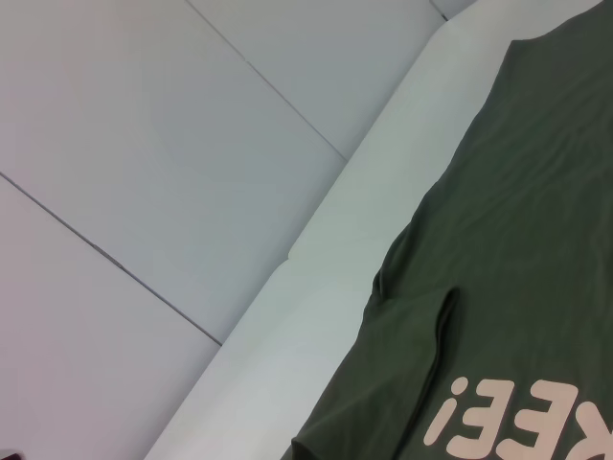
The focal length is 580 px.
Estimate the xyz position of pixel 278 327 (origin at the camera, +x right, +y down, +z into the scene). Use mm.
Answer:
(-42, 120, 732)

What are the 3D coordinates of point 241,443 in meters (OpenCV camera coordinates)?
(-0.071, 0.215, 0.594)

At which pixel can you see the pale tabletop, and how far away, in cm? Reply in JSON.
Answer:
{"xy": [316, 288], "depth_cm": 71.9}

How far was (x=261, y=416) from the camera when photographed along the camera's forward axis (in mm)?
599

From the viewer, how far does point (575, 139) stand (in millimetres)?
489

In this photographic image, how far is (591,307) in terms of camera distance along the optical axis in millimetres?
349

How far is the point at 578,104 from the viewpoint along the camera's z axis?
1.710 feet

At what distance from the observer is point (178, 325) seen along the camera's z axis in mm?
846

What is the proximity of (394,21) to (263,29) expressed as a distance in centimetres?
26.9

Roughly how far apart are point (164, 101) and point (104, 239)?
0.223 metres

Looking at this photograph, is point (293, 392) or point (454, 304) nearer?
point (454, 304)

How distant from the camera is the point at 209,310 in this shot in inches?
34.26

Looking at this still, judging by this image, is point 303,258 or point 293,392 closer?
point 293,392

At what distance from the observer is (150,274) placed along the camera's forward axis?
2.732 ft

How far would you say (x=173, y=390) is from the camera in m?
0.832

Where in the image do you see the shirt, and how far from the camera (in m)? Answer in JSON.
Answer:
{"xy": [517, 220], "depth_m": 0.470}

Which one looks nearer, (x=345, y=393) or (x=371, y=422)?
(x=371, y=422)

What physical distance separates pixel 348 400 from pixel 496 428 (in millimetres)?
152

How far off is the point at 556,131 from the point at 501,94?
5.99 inches
